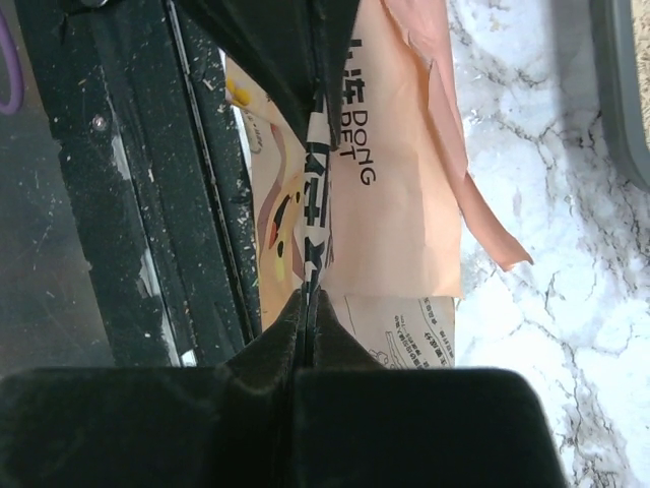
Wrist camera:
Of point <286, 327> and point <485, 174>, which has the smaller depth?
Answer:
That would be point <286, 327>.
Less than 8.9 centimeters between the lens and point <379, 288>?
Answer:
No.
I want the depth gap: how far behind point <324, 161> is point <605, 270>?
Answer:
My estimate is 13.9 centimeters.
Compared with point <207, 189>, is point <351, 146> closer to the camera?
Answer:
Yes.
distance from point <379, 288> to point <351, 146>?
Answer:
It's about 6.1 centimeters.
